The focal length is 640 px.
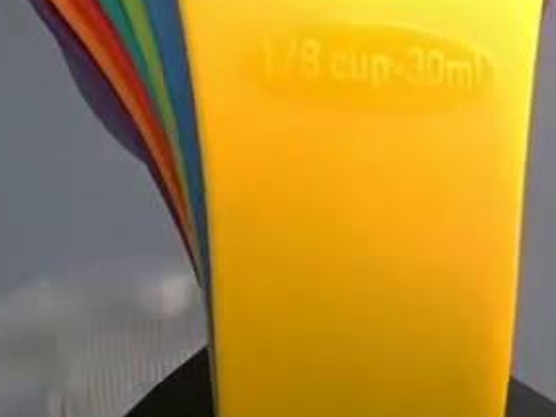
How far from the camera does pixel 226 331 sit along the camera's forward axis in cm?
6.5

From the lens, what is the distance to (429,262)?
0.065 meters

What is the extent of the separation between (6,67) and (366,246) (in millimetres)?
305

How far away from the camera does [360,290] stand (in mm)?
65

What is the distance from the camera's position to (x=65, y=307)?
0.967 ft

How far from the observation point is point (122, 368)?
28.8cm

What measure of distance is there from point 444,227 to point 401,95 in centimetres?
1.4

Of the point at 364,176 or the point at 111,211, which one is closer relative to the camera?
the point at 364,176

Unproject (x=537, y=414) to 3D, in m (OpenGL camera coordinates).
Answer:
(0.031, -0.025, -0.075)

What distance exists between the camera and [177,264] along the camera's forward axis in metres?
0.300

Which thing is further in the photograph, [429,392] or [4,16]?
[4,16]

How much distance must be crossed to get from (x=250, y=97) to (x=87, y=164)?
0.872 ft

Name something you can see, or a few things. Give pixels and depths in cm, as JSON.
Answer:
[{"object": "yellow handle", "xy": [370, 400], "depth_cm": 6.7}]

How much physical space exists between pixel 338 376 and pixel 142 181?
0.256 metres

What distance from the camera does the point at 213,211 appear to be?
0.208 ft

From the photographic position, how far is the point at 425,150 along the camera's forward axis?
0.208ft

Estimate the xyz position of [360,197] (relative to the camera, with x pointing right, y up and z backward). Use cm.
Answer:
(0.8, 0.1, -6.3)
